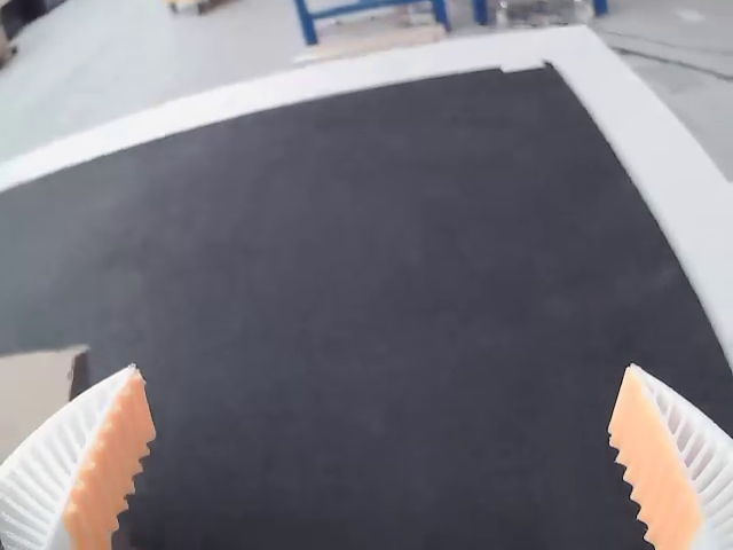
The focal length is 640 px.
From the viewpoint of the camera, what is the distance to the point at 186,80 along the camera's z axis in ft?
10.028

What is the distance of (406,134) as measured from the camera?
2.549 feet

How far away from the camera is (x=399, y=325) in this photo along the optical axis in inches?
21.25

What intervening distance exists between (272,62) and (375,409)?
9.276 feet

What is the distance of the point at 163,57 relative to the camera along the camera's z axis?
3494 millimetres

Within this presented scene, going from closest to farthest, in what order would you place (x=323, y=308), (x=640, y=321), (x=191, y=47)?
(x=640, y=321), (x=323, y=308), (x=191, y=47)

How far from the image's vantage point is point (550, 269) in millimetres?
554

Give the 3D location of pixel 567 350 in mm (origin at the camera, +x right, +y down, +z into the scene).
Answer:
(154, 49, 484)

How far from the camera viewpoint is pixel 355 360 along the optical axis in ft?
1.712

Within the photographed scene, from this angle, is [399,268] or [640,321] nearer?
[640,321]

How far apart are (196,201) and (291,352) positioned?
1.025 feet

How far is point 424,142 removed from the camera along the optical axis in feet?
2.467

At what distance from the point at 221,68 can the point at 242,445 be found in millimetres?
2995

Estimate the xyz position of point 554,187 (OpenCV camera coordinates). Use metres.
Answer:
(0.190, -0.107, 0.640)

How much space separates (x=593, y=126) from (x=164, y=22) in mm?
4335

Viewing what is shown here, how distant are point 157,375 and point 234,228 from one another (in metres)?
0.213

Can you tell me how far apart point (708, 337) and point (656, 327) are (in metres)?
0.049

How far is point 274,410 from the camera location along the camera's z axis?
0.499m

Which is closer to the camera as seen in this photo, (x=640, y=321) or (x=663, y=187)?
(x=640, y=321)

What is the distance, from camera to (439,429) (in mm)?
457

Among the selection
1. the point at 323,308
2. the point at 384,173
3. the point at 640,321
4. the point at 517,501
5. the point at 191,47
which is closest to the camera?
the point at 517,501

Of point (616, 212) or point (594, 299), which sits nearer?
point (594, 299)

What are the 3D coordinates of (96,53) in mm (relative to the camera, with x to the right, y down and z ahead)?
(-2125, -1798, 4050)
